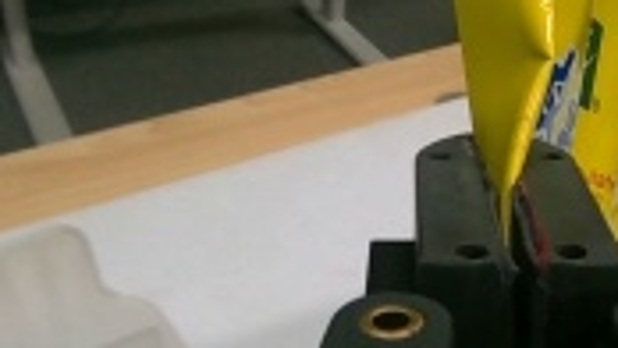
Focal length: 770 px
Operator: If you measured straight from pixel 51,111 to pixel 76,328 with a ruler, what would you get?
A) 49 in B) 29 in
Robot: A) 49 in
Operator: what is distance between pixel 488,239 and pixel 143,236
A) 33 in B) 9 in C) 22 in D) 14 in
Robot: D) 14 in
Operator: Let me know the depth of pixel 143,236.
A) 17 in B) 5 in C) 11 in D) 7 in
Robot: A) 17 in
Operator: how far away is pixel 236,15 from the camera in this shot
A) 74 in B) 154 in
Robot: A) 74 in
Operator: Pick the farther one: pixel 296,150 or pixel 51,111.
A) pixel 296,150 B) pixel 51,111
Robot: B) pixel 51,111
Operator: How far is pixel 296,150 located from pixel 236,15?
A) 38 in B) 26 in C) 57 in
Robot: C) 57 in
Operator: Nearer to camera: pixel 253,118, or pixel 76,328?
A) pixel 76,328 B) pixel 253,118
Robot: A) pixel 76,328
